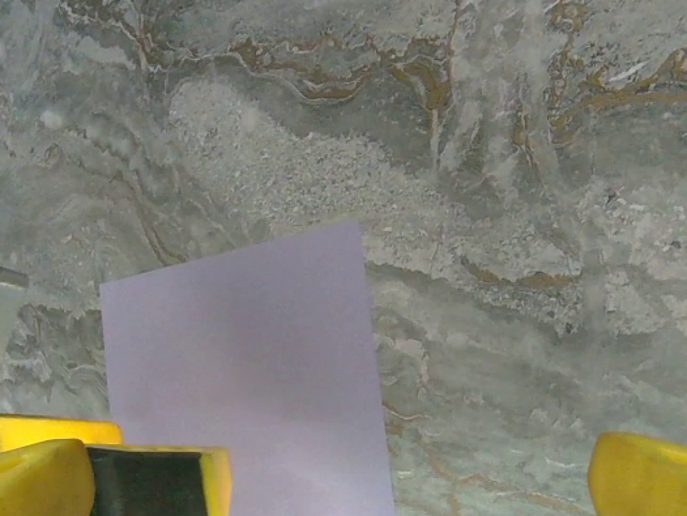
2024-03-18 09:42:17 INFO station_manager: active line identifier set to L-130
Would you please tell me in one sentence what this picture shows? A flat, pale purple sheet lies on a grey, stone-look surface, with yellow gripper fingers and a black and yellow object along the bottom edge.
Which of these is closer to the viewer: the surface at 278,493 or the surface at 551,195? The surface at 551,195.
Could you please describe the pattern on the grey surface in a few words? Marbled, with brownish veins
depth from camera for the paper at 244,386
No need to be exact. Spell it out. Ten inches.
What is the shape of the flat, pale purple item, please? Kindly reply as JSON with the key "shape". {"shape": "four-sided"}
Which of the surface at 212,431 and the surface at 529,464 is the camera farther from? The surface at 212,431.
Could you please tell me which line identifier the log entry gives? The line identifier in the log entry is L-130.
